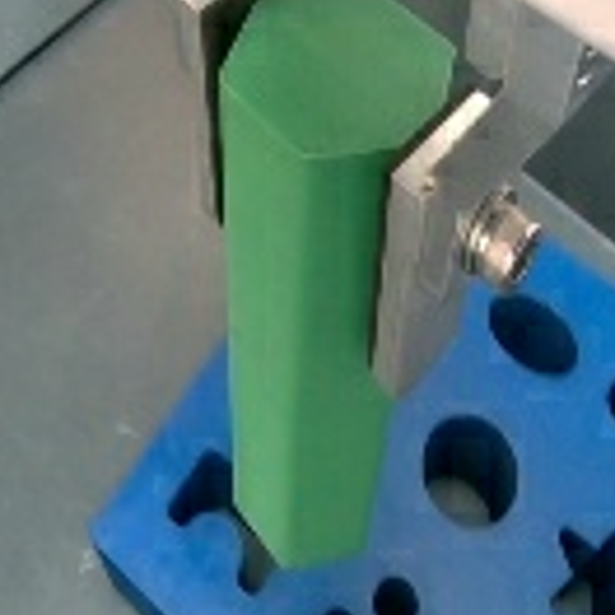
the surface at <249, 118> z distance from camera = 118 mm
the surface at <286, 132> z distance from camera = 113 mm
the surface at <258, 356> z distance from camera = 146 mm
the surface at <603, 347> z distance from camera = 353 mm
the surface at <34, 188> z distance from camera = 459 mm
